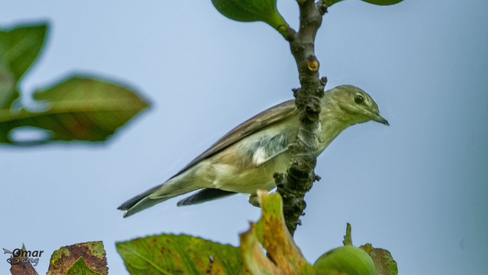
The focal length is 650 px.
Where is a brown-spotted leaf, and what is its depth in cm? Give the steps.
Position in the image: (277, 235)
Edge pixels: (260, 192), (292, 273)
Apparent size = √((292 - 260)² + (273 - 192)²) = 87 px
Physical size ≈ 4.2 cm
Distance = focal length · physical size / apparent size = 650 · 4.2 / 87 = 31.4 cm
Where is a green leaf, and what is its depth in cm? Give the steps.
Position in the image: (180, 256)
Edge pixels: (118, 252), (241, 260)
Apparent size = √((241 - 118)² + (260 - 252)²) = 123 px
Physical size ≈ 6.1 cm
Distance = focal length · physical size / apparent size = 650 · 6.1 / 123 = 32.2 cm
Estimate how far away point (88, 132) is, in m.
0.273
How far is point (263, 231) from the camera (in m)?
0.314
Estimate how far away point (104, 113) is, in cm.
27.1
